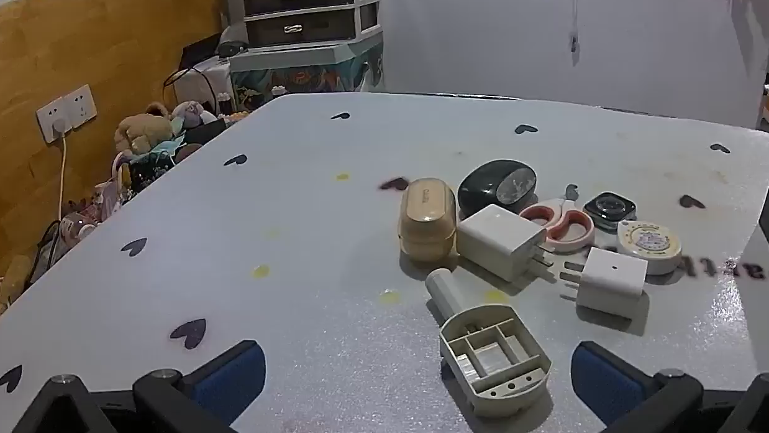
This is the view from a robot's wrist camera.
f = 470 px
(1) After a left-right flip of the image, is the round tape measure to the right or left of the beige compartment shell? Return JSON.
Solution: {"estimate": "left"}
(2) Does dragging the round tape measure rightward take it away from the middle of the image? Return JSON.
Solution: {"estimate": "yes"}
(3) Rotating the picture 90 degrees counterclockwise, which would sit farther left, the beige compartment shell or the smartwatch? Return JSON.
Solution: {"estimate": "the smartwatch"}
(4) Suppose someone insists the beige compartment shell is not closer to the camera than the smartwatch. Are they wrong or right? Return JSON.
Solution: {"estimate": "wrong"}
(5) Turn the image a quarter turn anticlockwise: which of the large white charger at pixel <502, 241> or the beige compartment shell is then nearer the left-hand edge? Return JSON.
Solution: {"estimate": "the large white charger"}
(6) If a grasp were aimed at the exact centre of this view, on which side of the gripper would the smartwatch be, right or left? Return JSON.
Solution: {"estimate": "right"}
